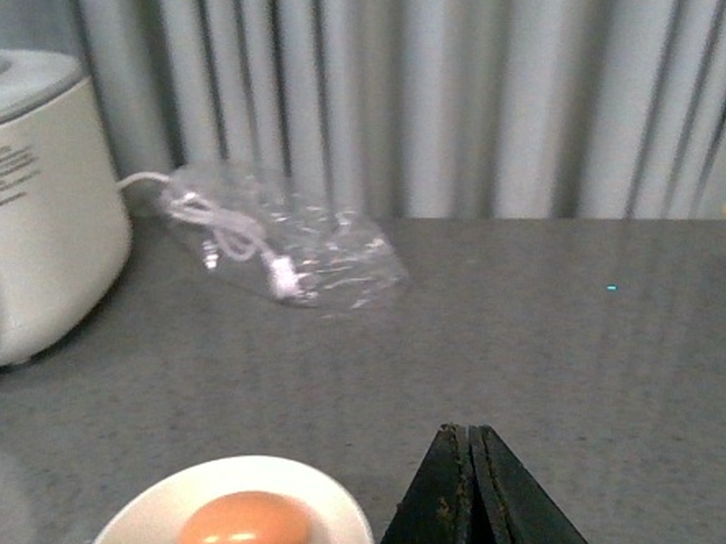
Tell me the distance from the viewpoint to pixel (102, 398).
42.4 centimeters.
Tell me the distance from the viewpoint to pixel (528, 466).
36.1 centimeters.
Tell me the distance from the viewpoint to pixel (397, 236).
61.4 centimeters.
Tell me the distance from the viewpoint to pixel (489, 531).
7.6 centimeters.
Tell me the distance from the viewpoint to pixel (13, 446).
38.9 centimeters.
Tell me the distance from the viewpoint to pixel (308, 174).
64.0 centimeters.
